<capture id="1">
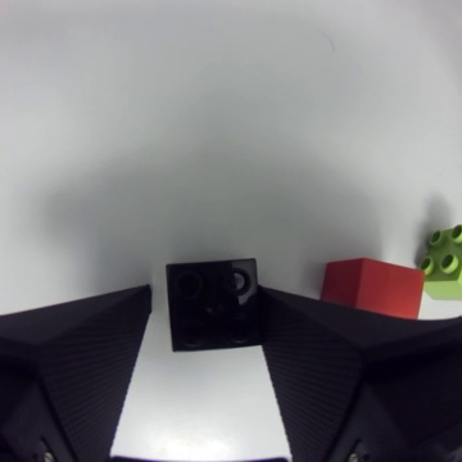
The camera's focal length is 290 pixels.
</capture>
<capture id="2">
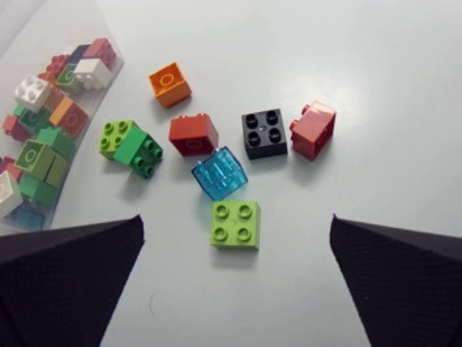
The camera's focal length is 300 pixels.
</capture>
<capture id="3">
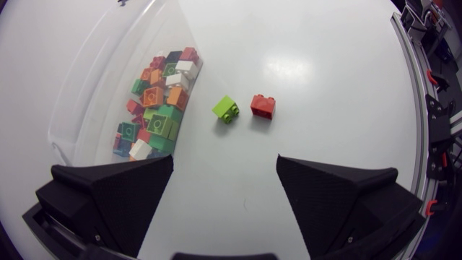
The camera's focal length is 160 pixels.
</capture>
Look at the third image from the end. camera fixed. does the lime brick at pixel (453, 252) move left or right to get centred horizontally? left
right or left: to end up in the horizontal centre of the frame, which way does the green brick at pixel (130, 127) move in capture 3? right
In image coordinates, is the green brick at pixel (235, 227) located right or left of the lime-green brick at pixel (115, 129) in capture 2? right
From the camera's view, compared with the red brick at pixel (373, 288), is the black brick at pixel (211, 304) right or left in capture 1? left
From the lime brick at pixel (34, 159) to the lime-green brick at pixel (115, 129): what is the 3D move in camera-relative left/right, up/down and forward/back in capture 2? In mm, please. 72 millimetres to the right; 28 millimetres up; 33 millimetres forward
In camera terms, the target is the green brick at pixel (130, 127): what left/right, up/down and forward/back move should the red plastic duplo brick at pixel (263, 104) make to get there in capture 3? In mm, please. 163 millimetres to the left; 30 millimetres down; 51 millimetres back
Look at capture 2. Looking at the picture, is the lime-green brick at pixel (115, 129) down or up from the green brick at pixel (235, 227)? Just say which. up
